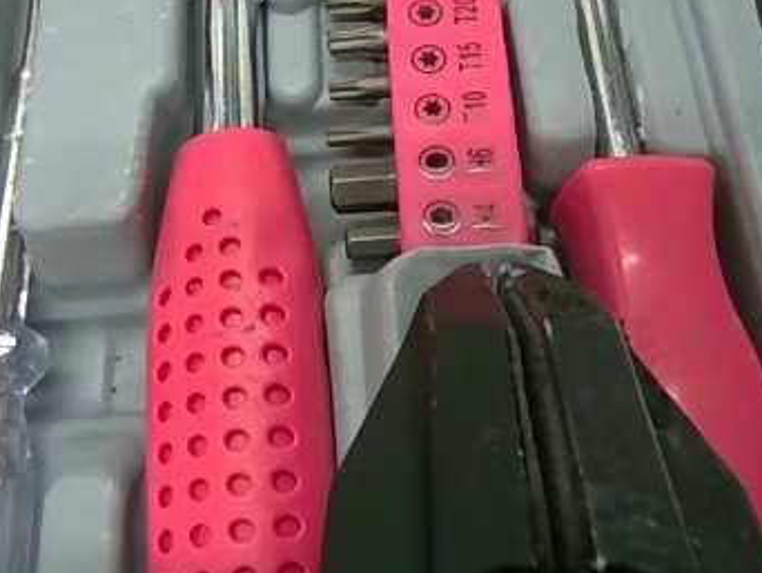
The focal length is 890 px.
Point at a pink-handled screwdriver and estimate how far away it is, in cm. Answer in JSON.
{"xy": [642, 250], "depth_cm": 10.2}
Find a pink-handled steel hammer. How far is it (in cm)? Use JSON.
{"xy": [230, 317], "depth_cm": 10.3}
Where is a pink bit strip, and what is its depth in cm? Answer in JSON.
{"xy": [440, 96], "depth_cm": 11.7}
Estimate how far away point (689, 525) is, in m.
0.06
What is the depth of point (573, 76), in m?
0.12
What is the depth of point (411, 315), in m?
0.10
